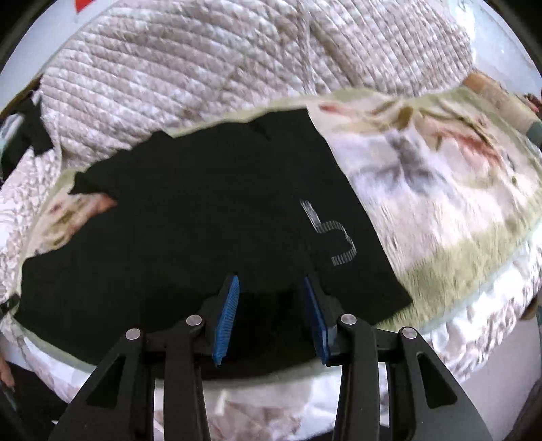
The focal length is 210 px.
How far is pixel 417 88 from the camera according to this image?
0.40 m

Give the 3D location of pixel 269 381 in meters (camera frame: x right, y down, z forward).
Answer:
(0.000, 0.113, 0.123)

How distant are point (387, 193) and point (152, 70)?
548mm

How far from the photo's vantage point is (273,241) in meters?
0.17

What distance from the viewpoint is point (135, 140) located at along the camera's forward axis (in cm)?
42.8

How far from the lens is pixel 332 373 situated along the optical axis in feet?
0.39

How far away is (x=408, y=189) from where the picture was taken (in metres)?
0.18

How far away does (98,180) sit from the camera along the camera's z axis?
0.30 meters

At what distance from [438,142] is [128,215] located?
470 millimetres

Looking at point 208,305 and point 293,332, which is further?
point 293,332

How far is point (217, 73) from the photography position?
0.35 m

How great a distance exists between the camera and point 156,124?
413mm

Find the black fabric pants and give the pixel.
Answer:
(203,221)

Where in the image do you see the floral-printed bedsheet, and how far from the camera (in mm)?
[440,176], 181 mm

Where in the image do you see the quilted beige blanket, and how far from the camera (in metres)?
(203, 68), 0.340 metres

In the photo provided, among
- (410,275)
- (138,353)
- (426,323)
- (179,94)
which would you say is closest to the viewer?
(138,353)

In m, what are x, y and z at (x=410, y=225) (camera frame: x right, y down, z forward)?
(0.127, -0.002, 0.158)

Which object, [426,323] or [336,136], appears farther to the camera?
[336,136]

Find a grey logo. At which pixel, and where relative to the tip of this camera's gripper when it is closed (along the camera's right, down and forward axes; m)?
(345, 258), offset (0.057, -0.013, 0.022)

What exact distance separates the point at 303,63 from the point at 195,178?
380mm

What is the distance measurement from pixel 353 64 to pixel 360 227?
0.45 m
